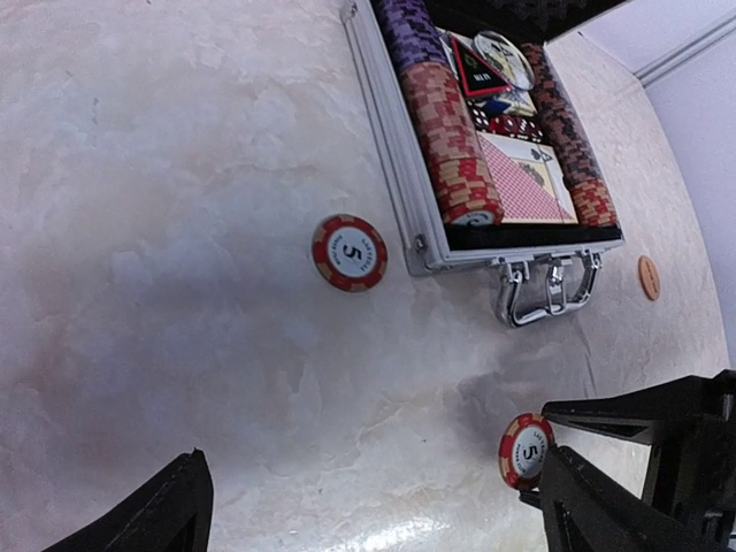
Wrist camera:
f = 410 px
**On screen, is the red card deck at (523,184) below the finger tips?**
No

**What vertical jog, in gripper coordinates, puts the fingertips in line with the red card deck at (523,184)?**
Up: 3.2 cm

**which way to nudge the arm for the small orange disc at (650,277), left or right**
Right!

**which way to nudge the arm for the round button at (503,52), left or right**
Right!

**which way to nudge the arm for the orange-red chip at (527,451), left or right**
Right!

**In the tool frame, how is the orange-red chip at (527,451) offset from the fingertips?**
Right: 7.5 cm, down: 6.4 cm, forward: 5.5 cm

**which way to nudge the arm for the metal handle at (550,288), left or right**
Right!

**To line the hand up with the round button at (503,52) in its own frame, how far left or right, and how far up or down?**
Right: 10.8 cm, up: 12.6 cm

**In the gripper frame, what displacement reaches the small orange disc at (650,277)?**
Right: 30.1 cm, down: 7.4 cm, forward: 26.2 cm

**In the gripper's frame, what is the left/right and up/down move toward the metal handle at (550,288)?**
Right: 11.7 cm, down: 2.8 cm

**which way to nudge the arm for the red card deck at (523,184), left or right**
Right!

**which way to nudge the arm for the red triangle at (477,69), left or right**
Right!

